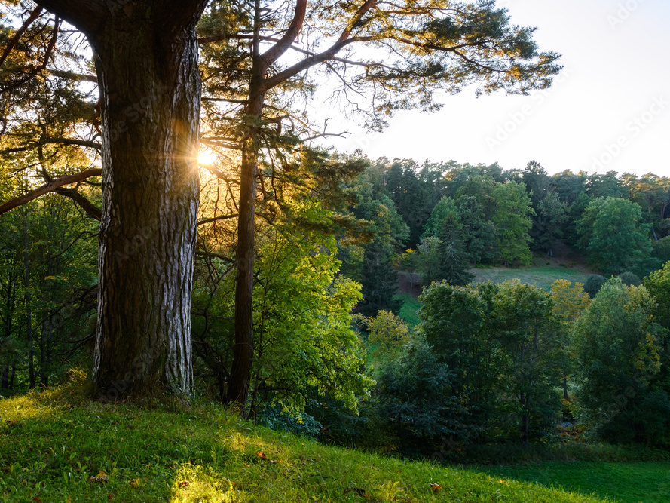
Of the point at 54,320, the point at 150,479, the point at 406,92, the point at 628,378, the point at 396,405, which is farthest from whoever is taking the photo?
the point at 628,378

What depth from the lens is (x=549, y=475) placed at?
22030 mm

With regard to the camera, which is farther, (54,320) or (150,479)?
(54,320)

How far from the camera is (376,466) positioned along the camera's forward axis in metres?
4.37

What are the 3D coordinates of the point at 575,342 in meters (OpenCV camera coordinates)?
(16.33, 6.21, 30.61)

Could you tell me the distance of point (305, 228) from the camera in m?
8.61

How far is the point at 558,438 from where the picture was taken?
84.4 feet

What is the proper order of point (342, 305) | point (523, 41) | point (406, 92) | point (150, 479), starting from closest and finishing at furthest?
1. point (150, 479)
2. point (523, 41)
3. point (406, 92)
4. point (342, 305)

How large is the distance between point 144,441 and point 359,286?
902 cm

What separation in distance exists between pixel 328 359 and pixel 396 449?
14.6 meters

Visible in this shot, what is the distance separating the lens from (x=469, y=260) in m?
56.1

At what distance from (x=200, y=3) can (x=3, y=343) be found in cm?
1091

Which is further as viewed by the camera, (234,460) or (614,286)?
(614,286)

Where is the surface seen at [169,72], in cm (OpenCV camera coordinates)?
(-179, -193, 474)

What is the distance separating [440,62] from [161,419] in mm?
7275

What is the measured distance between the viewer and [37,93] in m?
6.85

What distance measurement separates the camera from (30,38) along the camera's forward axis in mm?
6589

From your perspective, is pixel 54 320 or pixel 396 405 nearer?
pixel 54 320

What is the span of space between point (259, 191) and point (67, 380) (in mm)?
4942

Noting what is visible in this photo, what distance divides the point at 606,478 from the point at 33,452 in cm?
2622

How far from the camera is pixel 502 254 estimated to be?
58.6 meters

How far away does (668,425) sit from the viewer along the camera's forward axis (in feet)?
92.4

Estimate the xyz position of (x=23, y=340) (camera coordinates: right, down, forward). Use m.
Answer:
(-12.15, 3.47, 16.92)
